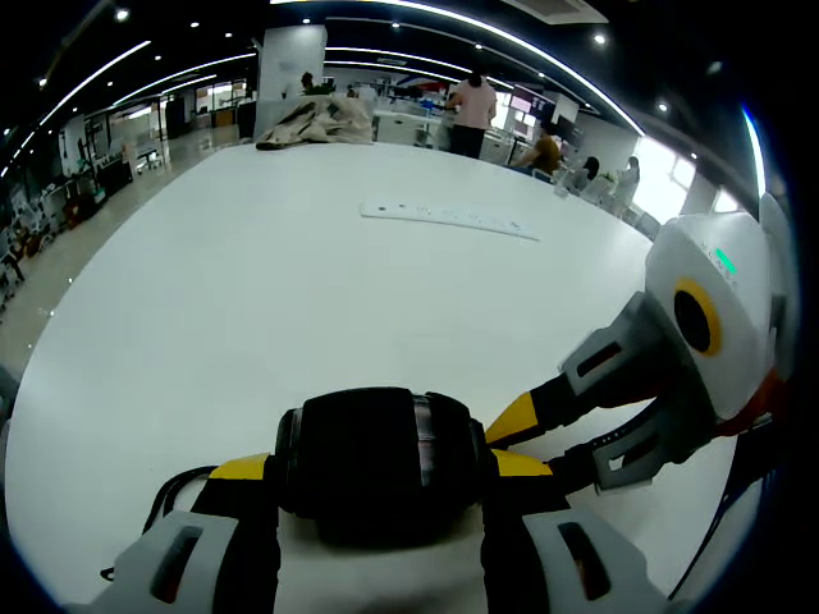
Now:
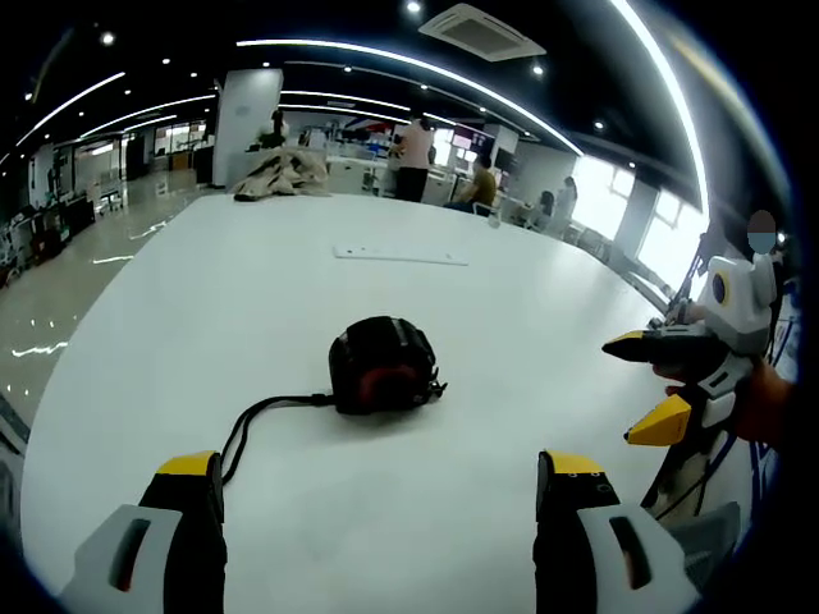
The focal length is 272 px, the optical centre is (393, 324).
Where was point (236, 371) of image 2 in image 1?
[177, 402]
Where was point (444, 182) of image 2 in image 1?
[502, 144]
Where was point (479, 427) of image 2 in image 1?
hidden
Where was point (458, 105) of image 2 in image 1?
[516, 68]
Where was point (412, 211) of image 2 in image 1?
[466, 168]
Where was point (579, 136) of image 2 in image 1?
[640, 115]
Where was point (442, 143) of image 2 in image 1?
[499, 106]
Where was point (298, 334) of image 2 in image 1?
[273, 343]
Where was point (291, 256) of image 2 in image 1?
[299, 214]
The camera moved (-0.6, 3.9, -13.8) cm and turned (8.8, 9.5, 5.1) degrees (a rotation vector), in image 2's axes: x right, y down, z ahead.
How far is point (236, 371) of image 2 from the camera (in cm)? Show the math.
Match in image 1: (177, 402)
Lens distortion: too large to triangulate
Estimated depth ~ 24.0 cm
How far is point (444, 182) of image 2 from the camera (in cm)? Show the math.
Match in image 1: (502, 144)
Lens distortion: too large to triangulate
Estimated depth ~ 312.9 cm
